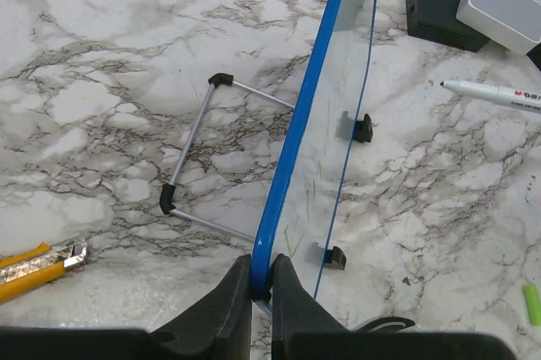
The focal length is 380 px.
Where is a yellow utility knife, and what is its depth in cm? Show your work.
Location: (4, 279)
Edge pixels: (16, 255), (31, 289)
Size in the image = √((31 - 16)² + (289 - 255)²) = 37 px
Actual size ≈ 2.9 cm
Distance from the camera = focal length × actual size / size in the image = 380 × 2.9 / 37 = 29.8 cm
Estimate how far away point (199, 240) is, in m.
0.33
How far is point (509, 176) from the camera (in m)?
0.44
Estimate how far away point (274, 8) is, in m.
0.43
